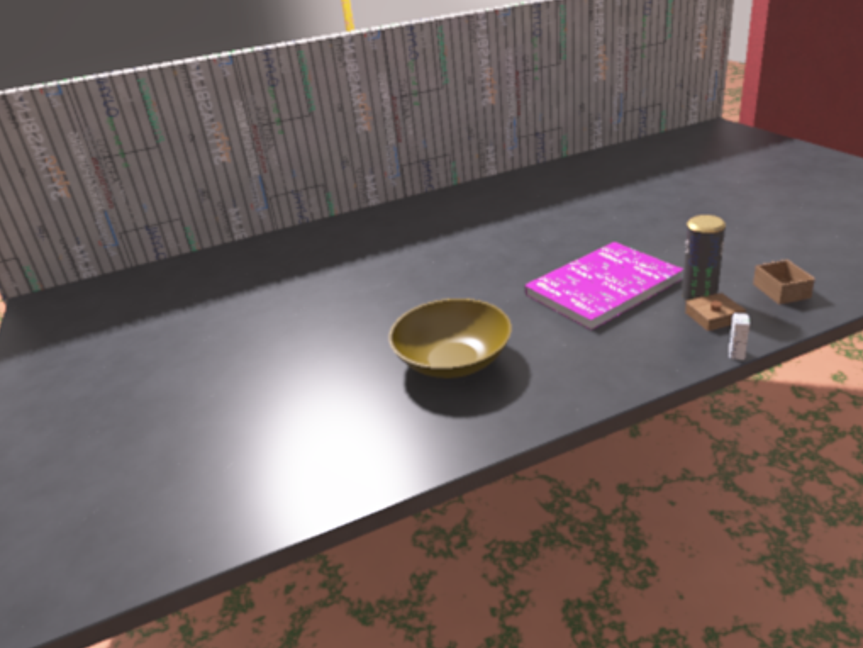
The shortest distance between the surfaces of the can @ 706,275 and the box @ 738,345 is 4.4in.
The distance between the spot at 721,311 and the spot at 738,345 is 3.6in.
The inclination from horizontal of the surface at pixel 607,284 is 0 degrees.
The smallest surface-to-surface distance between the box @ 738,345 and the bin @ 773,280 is 5.7in.
